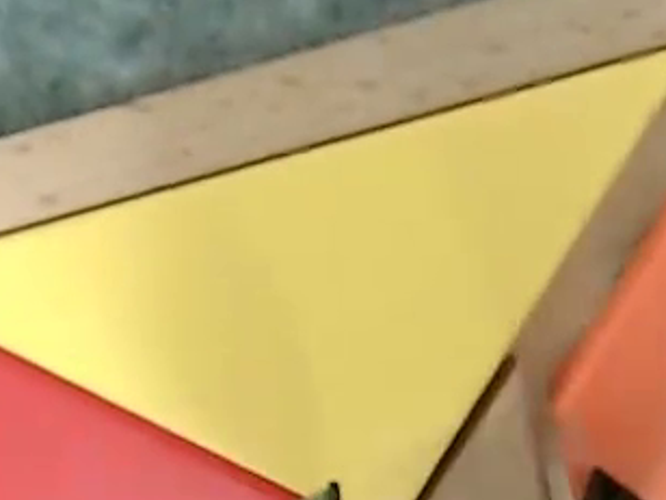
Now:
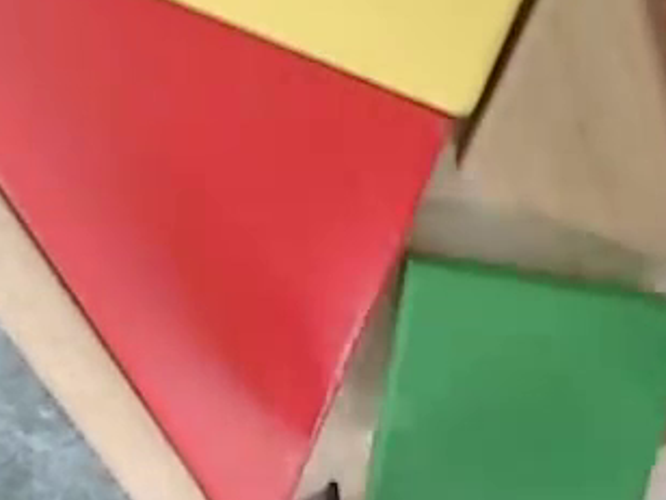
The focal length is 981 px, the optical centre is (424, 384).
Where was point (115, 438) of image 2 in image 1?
out of view
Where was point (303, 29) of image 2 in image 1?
[261, 461]
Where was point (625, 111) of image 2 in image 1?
out of view
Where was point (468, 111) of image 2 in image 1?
out of view
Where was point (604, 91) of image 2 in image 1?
out of view
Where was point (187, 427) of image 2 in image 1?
out of view
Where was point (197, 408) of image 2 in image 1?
out of view
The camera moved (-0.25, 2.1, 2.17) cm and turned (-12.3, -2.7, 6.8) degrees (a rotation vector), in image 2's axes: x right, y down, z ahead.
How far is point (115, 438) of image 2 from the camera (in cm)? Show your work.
Same point in image 1: out of view, so can't triangulate
Depth ≈ 12.7 cm
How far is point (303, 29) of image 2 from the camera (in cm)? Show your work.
Same point in image 1: (261, 461)
Lens distortion: small
Without the rotation = (261, 461) rotated by (12.3, 2.7, -6.8) degrees = (305, 266)
Shift in y = 266 − 29 = 237 px
Pixels from centre = 266 − 384 = -118 px
Depth = (focal length × move down − pixels from centre × move ahead) ÷ shift = (981 × 2.1 − (-118) × 2.17) ÷ 237 = (2060.1 − (-256.06)) ÷ 237 = 2316.16 ÷ 237 = 9.8 cm
